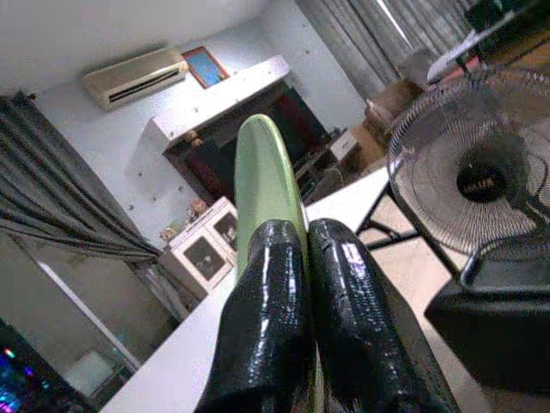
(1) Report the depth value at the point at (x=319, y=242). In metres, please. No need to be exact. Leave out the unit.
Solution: 0.08
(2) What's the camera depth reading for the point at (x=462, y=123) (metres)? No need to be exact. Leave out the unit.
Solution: 0.54
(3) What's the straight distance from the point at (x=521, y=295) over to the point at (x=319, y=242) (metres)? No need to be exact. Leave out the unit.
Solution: 0.96
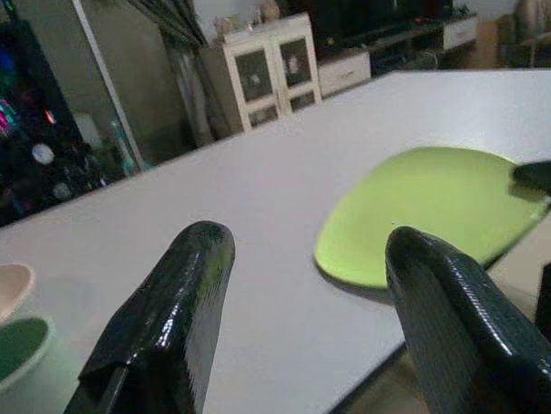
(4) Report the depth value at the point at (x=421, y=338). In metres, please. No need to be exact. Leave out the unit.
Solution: 0.08
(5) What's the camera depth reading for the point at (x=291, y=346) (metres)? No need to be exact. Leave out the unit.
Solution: 0.31
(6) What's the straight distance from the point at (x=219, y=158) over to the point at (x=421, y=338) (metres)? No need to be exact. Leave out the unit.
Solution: 0.78
